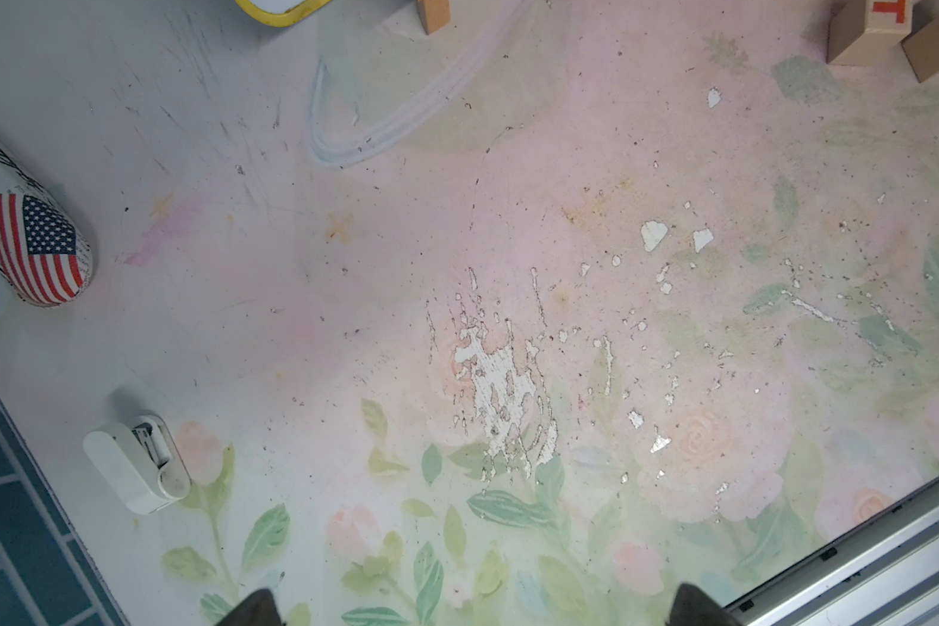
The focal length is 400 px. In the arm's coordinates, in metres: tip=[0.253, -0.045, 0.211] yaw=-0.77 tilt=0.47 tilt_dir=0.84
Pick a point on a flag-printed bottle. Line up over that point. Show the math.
Flag-printed bottle: pixel (6, 230)
Going straight down, the gripper lands at: (479, 438)
Offset right in the image ~ -0.314 m
Offset up in the image ~ 0.138 m
Image right, in the arm's axes = (cos(yaw), sin(yaw)) = (cos(-0.77), sin(-0.77)) = (0.718, -0.696)
Image up, in the arm's axes = (-sin(yaw), cos(yaw)) = (0.696, 0.718)
Move = offset right * image right + offset up * image up = -0.314 * (0.718, -0.696) + 0.138 * (0.696, 0.718) = (-0.129, 0.318) m
Goal = tip + move = (0.253, -0.045) + (-0.129, 0.318) = (0.124, 0.273) m
Length of the move = sqrt((-0.129)**2 + 0.318**2) = 0.343 m
Lined up to begin with (within 0.02 m)? 0.343 >= 0.02, so no
